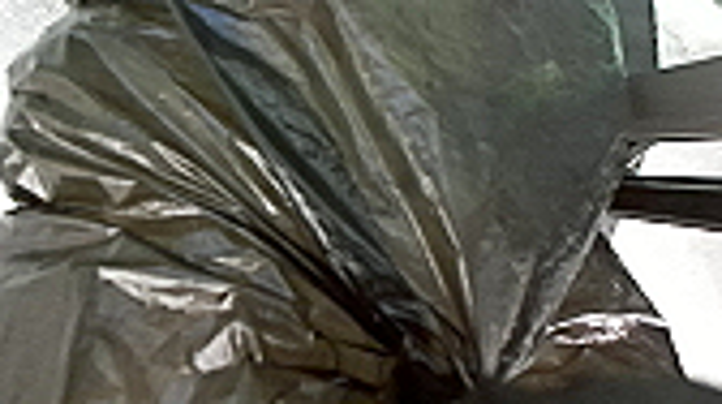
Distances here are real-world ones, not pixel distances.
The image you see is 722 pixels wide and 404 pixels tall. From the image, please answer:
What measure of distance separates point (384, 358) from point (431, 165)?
0.067 meters

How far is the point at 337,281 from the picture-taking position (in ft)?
0.440

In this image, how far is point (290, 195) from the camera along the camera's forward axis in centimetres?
13.2

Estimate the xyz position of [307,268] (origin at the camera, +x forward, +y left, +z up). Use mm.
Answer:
(134, 18, -23)

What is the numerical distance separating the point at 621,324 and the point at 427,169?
3.54 inches

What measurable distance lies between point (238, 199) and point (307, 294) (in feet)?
0.132

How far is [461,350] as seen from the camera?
11.8 cm

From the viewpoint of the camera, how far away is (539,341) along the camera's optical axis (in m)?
0.127

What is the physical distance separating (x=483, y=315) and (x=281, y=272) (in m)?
0.066

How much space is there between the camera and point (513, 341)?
120mm

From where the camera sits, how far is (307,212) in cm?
13.2

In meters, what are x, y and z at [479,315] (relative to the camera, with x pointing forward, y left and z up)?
(0.117, -0.035, -0.034)

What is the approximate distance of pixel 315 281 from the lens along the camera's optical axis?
5.25 inches

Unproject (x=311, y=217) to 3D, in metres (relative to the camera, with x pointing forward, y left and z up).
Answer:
(0.132, 0.017, -0.005)

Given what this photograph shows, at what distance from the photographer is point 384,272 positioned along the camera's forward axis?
0.128m

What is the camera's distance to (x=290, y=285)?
131 millimetres

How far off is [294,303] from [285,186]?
0.039 m

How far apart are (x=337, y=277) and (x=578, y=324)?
85 mm
